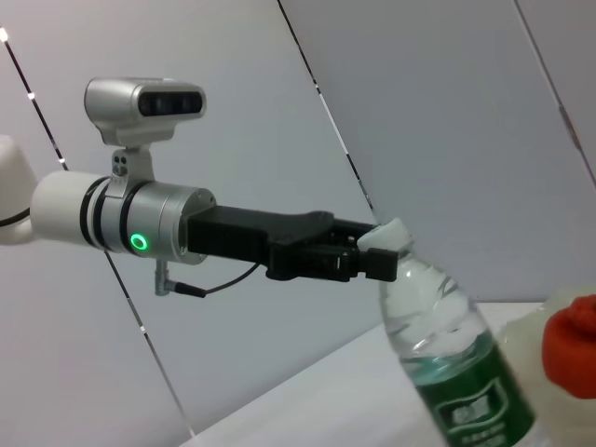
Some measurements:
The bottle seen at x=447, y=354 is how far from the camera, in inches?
13.4
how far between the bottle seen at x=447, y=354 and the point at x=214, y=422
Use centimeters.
58.0
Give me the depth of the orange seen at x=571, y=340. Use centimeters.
43.8
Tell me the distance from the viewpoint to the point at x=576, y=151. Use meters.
0.571
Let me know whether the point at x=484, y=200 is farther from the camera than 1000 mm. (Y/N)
N
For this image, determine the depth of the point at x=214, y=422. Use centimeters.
83.4
